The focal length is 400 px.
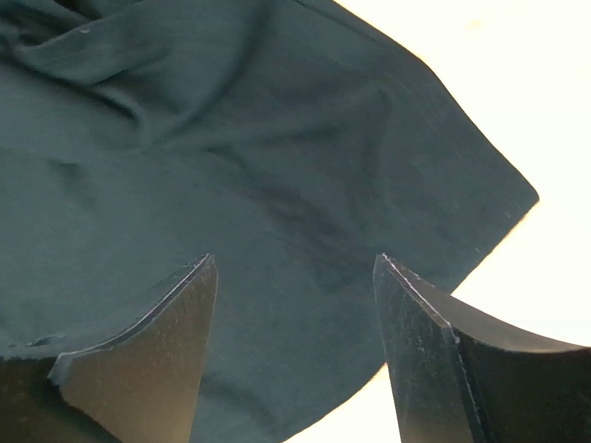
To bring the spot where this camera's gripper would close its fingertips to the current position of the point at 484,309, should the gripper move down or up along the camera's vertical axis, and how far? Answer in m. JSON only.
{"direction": "down", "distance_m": 0.044}

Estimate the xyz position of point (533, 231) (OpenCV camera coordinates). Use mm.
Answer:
(156, 6, 258)

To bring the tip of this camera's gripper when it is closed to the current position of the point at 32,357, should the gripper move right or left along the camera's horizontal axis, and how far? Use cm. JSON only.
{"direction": "left", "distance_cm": 3.1}

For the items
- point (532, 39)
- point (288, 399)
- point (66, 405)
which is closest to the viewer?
point (66, 405)

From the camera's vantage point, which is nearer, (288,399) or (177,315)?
(177,315)

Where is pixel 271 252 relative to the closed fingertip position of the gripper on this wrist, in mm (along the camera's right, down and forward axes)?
(-17, 6, 138)

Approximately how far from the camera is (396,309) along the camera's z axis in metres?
0.113

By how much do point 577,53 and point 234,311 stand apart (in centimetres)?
28.1

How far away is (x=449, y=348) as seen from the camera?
7.4cm

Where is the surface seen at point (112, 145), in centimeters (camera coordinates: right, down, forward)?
(-12.8, -5.3, 27.6)

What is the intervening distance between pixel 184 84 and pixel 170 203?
8.5 cm

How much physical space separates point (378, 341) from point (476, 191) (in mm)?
126

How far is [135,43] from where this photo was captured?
255 mm

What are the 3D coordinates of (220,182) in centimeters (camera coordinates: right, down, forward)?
(-5.3, -2.8, 28.3)

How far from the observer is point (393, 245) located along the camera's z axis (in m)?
0.274

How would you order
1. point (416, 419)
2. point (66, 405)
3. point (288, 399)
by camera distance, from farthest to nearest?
point (288, 399), point (416, 419), point (66, 405)

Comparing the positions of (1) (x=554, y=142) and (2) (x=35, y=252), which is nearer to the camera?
(1) (x=554, y=142)

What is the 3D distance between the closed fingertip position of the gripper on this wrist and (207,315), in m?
0.036

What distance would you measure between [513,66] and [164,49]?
22.1 cm

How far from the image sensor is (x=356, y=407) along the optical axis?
302mm

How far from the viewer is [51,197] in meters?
0.301

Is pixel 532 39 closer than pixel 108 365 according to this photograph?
No

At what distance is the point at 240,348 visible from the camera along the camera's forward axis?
30.6cm

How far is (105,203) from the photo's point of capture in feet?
0.981

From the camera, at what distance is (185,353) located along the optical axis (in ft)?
0.357

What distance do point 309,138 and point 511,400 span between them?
22.9cm

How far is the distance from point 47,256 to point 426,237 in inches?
11.41
